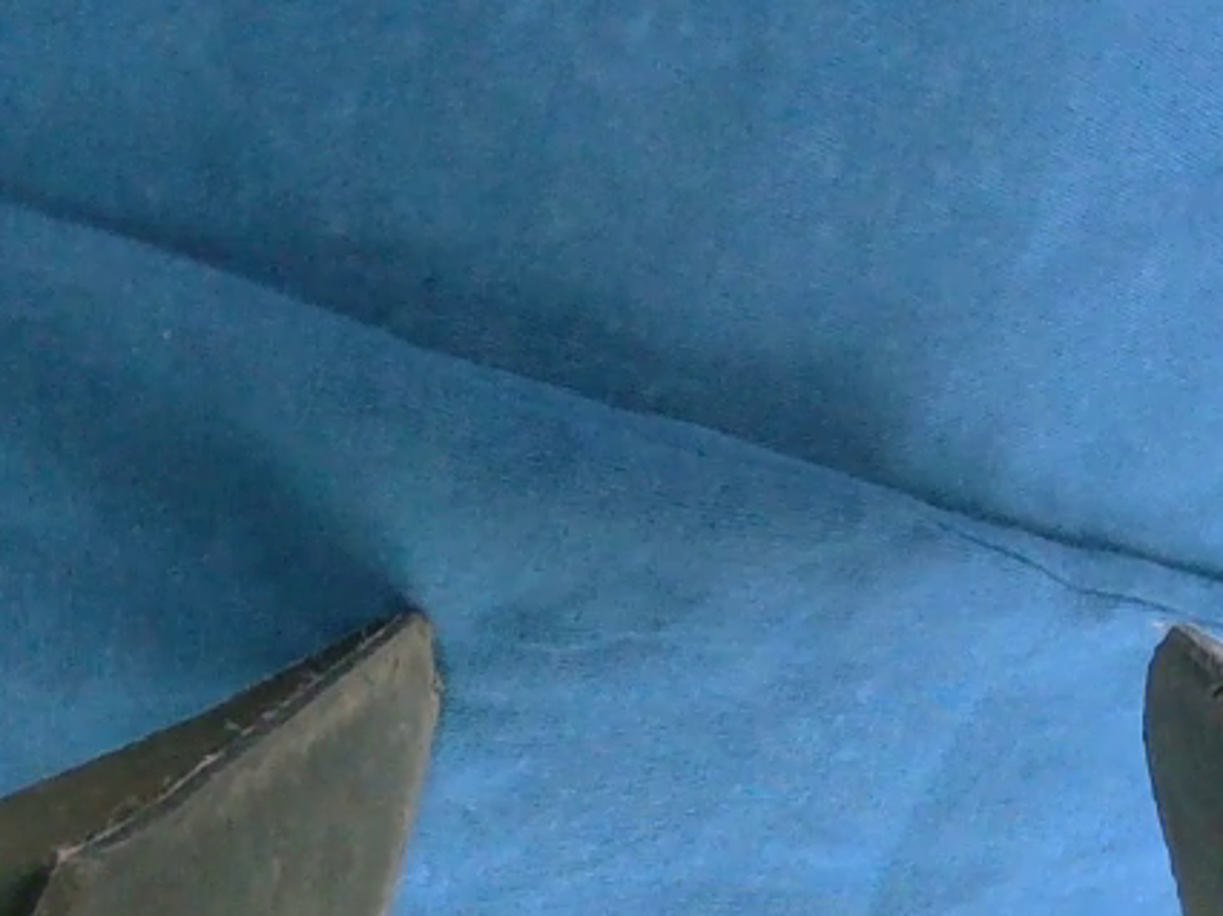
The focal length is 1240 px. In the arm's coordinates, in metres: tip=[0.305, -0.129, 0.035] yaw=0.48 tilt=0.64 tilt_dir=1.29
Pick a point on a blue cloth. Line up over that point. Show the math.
Blue cloth: pixel (790, 254)
Going straight down, the gripper lands at: (706, 588)
Gap right in the picture: about 0.013 m
Gap up in the picture: about 0.043 m
Picture right, in the arm's axes = (cos(yaw), sin(yaw)) = (cos(0.48), sin(0.48)) = (0.887, 0.462)
Picture up, in the arm's axes = (-sin(yaw), cos(yaw)) = (-0.462, 0.887)
Move = gap right * picture right + gap up * picture up = 0.013 * (0.887, 0.462) + 0.043 * (-0.462, 0.887) = (-0.008, 0.044) m
Target = tip + move = (0.305, -0.129) + (-0.008, 0.044) = (0.297, -0.085) m
Distance to move = sqrt((-0.008)^2 + 0.044^2) = 0.045 m
Already lined up (within 0.02 m)? 0.045 >= 0.02, so no
